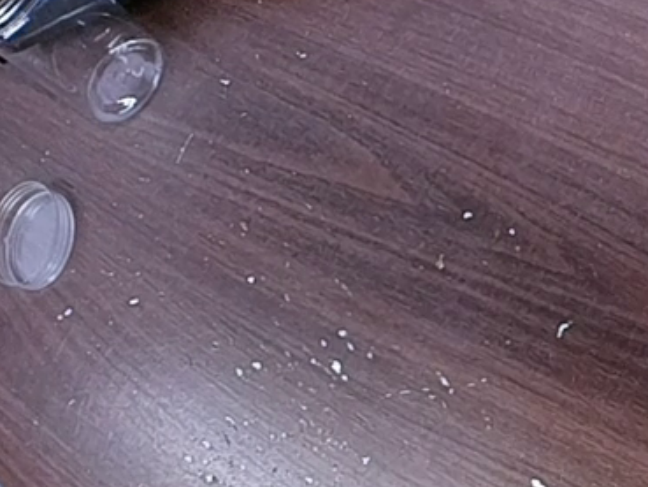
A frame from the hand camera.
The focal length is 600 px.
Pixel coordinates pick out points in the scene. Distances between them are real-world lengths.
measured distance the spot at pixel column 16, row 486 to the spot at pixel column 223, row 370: 0.170 m
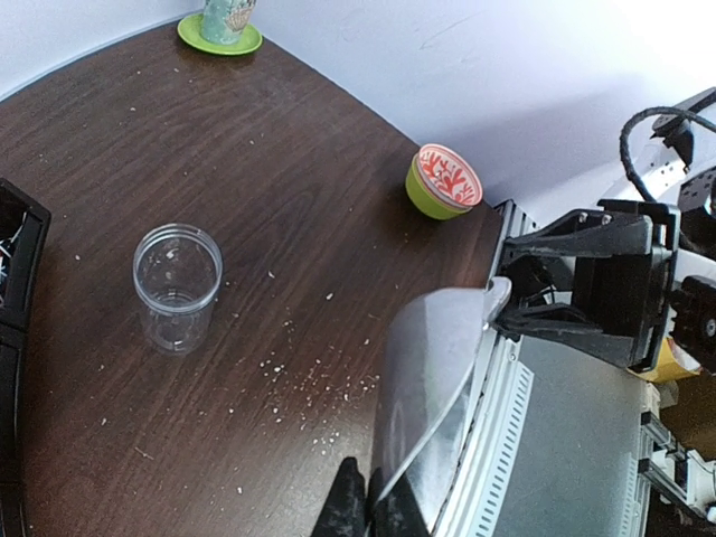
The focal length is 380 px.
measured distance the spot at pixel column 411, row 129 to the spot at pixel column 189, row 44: 0.440 m
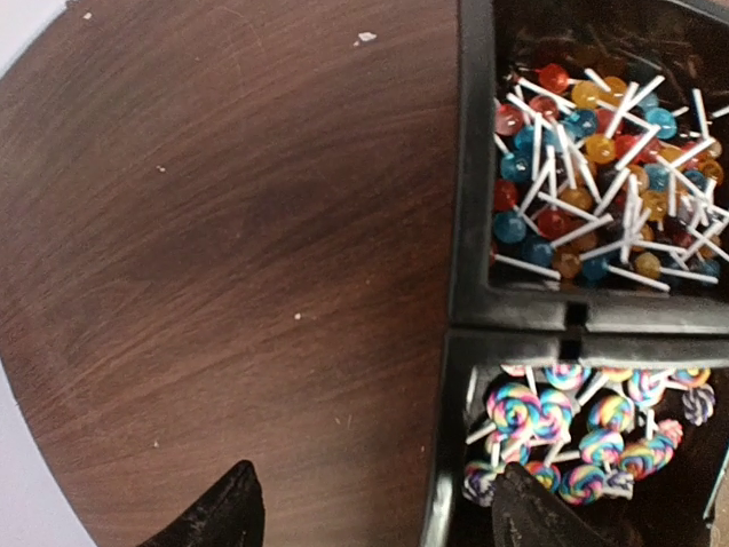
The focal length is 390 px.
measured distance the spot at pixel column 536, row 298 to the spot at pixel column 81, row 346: 0.257 m
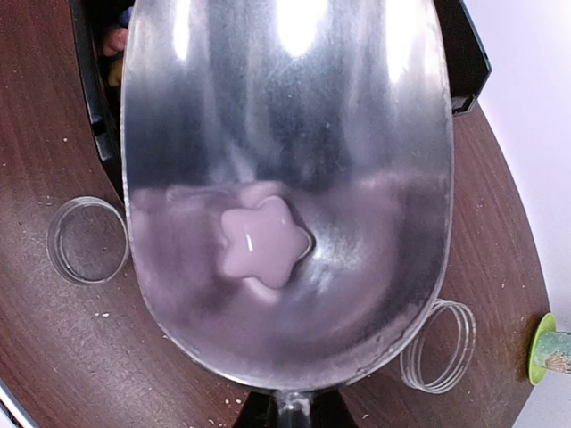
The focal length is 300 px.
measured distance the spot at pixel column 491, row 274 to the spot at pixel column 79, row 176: 0.507 m
